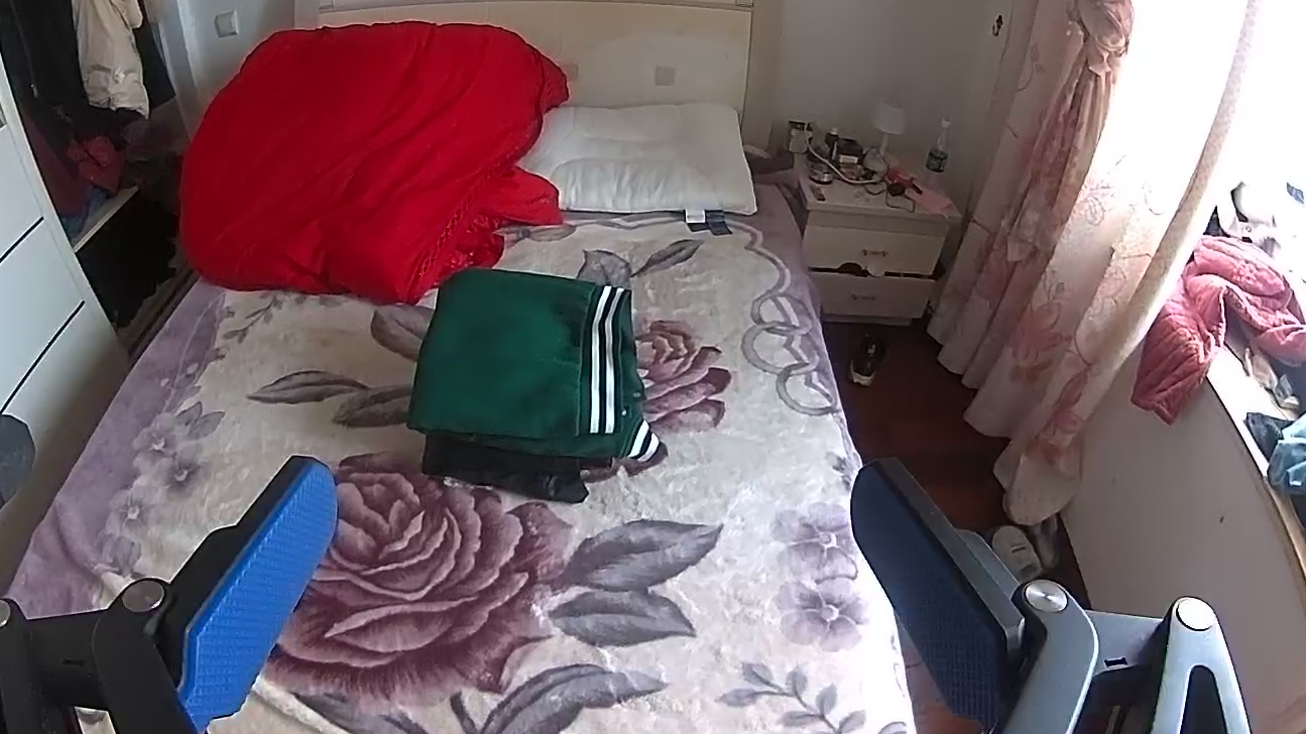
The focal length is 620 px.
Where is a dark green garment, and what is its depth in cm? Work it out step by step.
Pixel: (526, 362)
Edges: (422, 346), (640, 379)
Span in pixels = √((640 - 422)² + (379 - 346)²) = 220 px
Real span ≈ 28.0 cm
Distance = focal length × real span / span in pixels = 620 × 28.0 / 220 = 78.9 cm
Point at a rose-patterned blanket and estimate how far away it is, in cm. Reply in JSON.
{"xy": [638, 699], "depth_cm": 56.2}
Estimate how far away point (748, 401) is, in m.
0.93
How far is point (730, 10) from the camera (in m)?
1.39
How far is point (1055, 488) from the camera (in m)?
1.04
